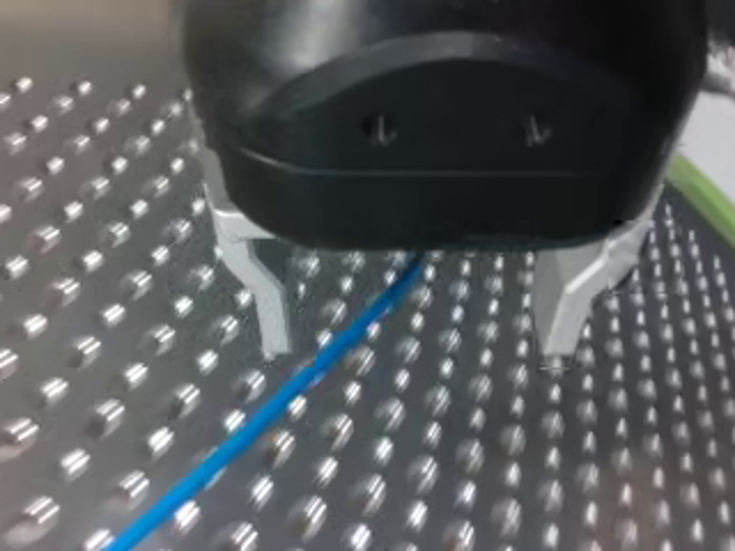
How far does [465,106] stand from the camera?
76 mm

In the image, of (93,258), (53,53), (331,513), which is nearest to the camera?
(331,513)

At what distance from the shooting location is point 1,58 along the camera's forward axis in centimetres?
24.5

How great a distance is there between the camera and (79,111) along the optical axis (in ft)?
0.799

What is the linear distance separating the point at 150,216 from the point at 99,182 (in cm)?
1.9

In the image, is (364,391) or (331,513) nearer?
(331,513)

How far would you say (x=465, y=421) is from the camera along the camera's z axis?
222 millimetres

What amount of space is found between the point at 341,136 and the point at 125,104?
0.202m

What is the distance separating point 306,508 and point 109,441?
52 mm

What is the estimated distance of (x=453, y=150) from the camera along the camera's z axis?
0.081m

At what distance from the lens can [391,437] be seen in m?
0.205

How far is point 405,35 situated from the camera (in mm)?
72

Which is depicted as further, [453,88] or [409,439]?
[409,439]

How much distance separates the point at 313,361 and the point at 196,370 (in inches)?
1.43

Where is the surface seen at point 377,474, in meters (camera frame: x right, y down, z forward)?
(0.003, 0.056, 0.194)

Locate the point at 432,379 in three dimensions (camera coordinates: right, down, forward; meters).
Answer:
(0.022, 0.034, 0.229)

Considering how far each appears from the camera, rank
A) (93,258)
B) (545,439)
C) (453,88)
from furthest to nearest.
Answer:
(545,439), (93,258), (453,88)

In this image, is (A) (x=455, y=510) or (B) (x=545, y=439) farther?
(B) (x=545, y=439)

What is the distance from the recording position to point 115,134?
244 millimetres

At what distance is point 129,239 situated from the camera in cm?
21.4

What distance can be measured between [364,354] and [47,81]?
147mm

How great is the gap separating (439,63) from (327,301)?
0.165 m

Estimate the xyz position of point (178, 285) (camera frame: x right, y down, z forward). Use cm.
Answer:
(-5.7, 0.3, 20.9)
